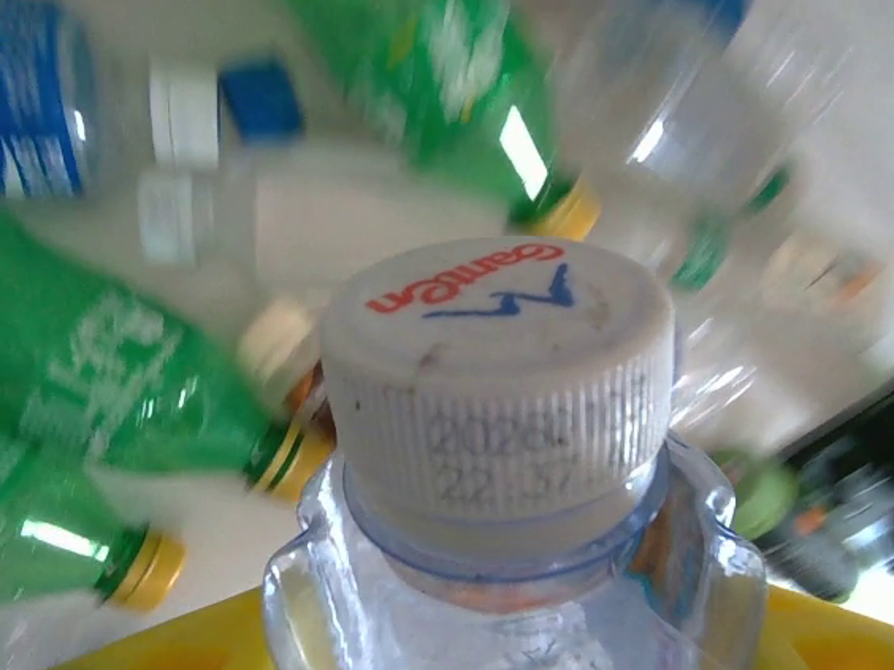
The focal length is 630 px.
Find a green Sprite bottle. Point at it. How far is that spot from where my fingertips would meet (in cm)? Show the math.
Where the fingertips would meet: at (518, 606), depth ≈ 9.4 cm
Green Sprite bottle: at (114, 382), depth ≈ 19.8 cm
Forward = object depth − fingertip depth = 19.8 − 9.4 = 10.4 cm
Right of the fingertips ≈ -12.7 cm
Down from the fingertips ≈ -3.2 cm
Total distance = √(forward² + right² + down²) = √(10.4² + (-12.7)² + (-3.2)²) = 16.7 cm
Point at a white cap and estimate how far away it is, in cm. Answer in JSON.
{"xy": [181, 89], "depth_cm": 21.3}
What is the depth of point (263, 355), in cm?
24.3
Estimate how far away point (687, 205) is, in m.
0.330
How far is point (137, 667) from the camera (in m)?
0.066
